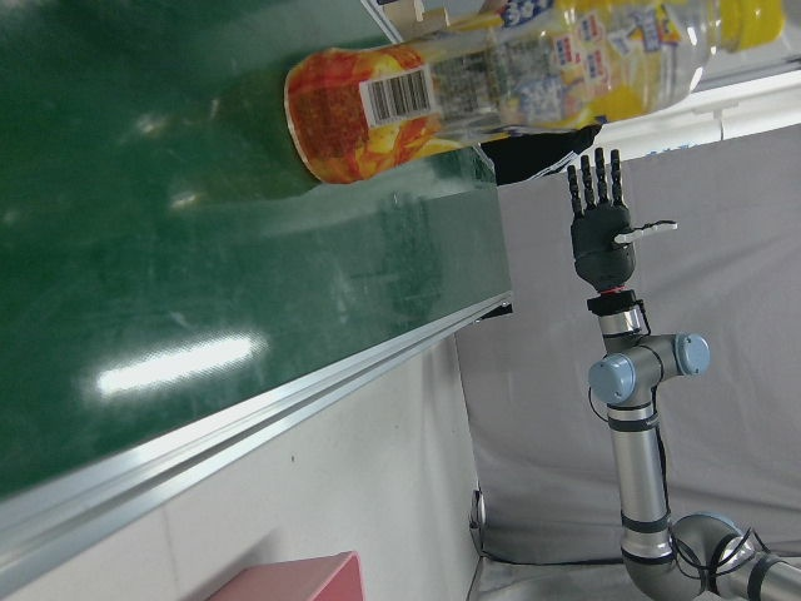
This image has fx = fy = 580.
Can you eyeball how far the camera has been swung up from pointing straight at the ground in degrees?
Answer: 74
